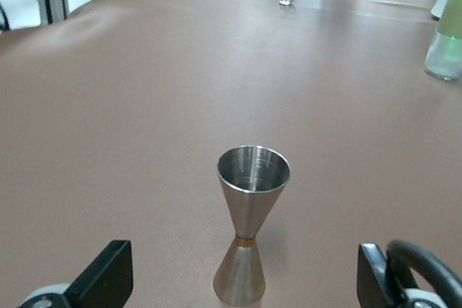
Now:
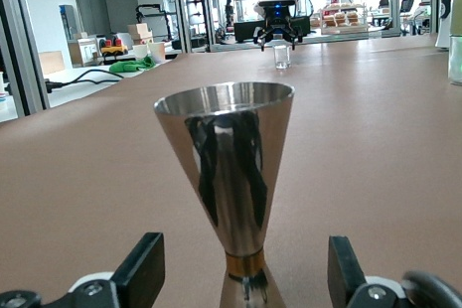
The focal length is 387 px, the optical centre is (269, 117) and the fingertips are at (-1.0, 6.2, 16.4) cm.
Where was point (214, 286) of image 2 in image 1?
[217, 237]
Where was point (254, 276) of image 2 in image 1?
[249, 248]
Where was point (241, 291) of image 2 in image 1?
[240, 255]
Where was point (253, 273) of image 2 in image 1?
[249, 246]
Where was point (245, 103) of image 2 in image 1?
[263, 179]
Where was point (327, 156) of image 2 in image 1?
[304, 134]
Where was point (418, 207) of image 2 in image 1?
[354, 198]
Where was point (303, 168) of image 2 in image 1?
[284, 142]
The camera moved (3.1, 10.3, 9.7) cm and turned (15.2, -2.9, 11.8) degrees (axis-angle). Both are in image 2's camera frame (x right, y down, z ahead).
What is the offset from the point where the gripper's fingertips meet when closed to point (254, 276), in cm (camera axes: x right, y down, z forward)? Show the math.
In image 1: (249, 248)
Lens distortion: small
Corrected for the turn = (249, 248) rotated by (-15.2, 2.9, -11.8) degrees = (310, 376)
Shift in y = 376 - 276 = 100 px
Pixels from centre = 376 - 117 = 259 px
Depth = (focal length * move down - pixels from centre * move ahead) / shift = (387 * 10.3 - 259 * 9.7) / 100 = (3986.1 - 2512.3) / 100 = 1473.8 / 100 = 14.7 cm
Right of the camera = (x - centre x) * depth / focal length = (254 - 269) * 14.7 / 387 = -0.6 cm
Down from the camera = (y - centre y) * depth / focal length = (276 - 117) * 14.7 / 387 = 6.0 cm
From the fingertips = (right, down, depth) - fingertips = (-0.6, 6.0, 14.7) - (-1.0, 6.2, 16.4) = (0.4, -0.2, -1.7) cm
Would closing now pinch that exact spot? yes
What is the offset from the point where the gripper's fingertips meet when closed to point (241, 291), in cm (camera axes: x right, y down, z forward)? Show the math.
In image 1: (240, 255)
Lens distortion: small
Corrected for the turn = (240, 255) rotated by (-15.2, 2.9, -11.8) degrees = (301, 387)
Shift in y = 387 - 291 = 96 px
Pixels from centre = 387 - 117 = 270 px
Depth = (focal length * move down - pixels from centre * move ahead) / shift = (387 * 10.3 - 270 * 9.7) / 96 = (3986.1 - 2619) / 96 = 1367.1 / 96 = 14.2 cm
Right of the camera = (x - centre x) * depth / focal length = (241 - 269) * 14.2 / 387 = -1.0 cm
Down from the camera = (y - centre y) * depth / focal length = (291 - 117) * 14.2 / 387 = 6.4 cm
From the fingertips = (right, down, depth) - fingertips = (-1.0, 6.4, 14.2) - (-1.0, 6.2, 16.4) = (0.0, 0.2, -2.2) cm
Would closing now pinch that exact spot? yes
